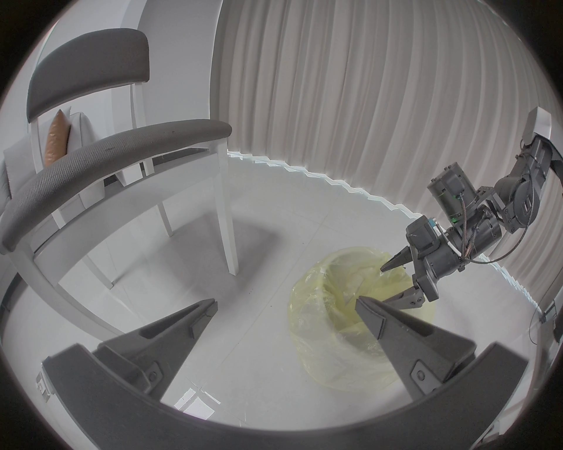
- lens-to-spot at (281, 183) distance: 114.5 centimetres
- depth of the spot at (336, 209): 93.0 centimetres
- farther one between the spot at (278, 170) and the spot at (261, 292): the spot at (278, 170)
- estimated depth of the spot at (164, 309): 35.2 centimetres
